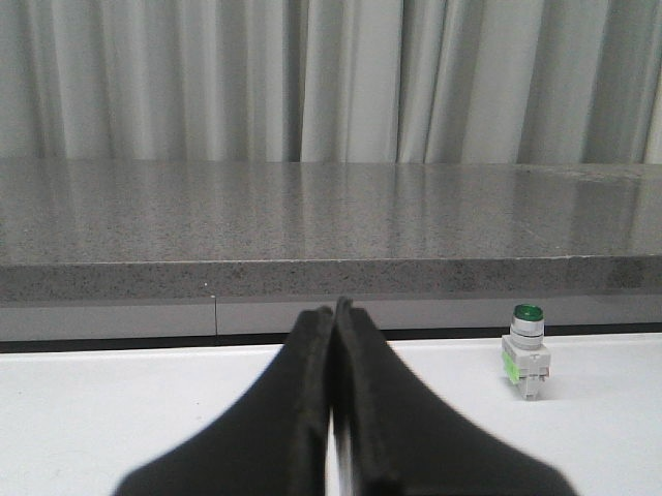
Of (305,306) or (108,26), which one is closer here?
(305,306)

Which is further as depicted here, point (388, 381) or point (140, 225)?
point (140, 225)

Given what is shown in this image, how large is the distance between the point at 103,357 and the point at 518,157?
3.107ft

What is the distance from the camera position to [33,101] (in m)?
1.011

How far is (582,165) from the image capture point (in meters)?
1.112

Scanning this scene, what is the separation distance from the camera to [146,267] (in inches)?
19.23

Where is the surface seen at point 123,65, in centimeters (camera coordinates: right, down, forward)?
(-40.2, -31.2, 99.4)

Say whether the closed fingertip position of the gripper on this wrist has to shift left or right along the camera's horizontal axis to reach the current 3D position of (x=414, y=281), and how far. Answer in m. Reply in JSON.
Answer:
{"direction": "right", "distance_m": 0.085}

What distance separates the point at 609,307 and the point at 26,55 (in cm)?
106.8

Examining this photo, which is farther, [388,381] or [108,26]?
[108,26]

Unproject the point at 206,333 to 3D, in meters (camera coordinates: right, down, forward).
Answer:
(-0.128, 0.108, 0.521)

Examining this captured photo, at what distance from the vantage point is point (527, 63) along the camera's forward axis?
1.080 metres

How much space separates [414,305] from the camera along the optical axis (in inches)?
20.90

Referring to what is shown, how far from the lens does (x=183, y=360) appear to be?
49.4 centimetres

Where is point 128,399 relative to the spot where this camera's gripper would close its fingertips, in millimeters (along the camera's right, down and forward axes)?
(-170, 112, 316)

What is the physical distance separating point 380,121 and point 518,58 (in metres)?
0.322

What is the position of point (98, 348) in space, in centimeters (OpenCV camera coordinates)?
(-23.1, 12.1, 51.0)

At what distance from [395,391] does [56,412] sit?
0.425 metres

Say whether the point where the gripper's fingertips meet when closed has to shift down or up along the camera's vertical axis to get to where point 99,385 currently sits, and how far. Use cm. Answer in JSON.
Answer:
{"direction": "down", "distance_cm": 10.6}

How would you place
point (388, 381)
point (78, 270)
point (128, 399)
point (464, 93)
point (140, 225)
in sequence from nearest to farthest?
1. point (388, 381)
2. point (128, 399)
3. point (78, 270)
4. point (140, 225)
5. point (464, 93)

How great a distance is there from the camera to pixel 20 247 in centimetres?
51.8

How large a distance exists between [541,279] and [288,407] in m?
0.515

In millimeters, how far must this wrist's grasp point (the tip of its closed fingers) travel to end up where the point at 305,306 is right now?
407

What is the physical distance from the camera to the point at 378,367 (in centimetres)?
8.5

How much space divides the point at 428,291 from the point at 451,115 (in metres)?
0.671

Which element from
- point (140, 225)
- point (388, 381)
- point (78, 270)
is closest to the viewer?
point (388, 381)

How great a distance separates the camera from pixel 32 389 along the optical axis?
1.445 feet
